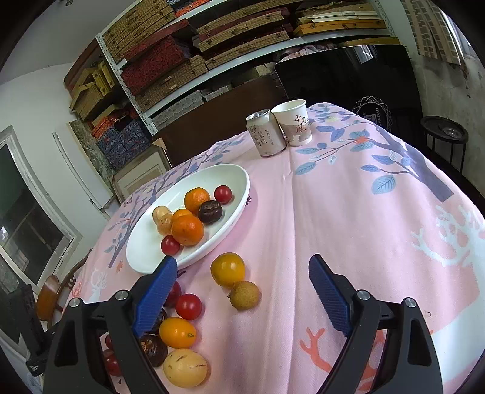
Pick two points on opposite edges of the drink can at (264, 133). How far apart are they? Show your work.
Actual size ≈ 6.1 cm
Opposite edges: (252, 140), (279, 126)
Size in pixels = √((279 - 252)² + (140 - 126)²) = 30 px
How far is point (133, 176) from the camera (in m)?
1.26
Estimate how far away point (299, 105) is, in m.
0.32
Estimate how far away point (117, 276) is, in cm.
30.3
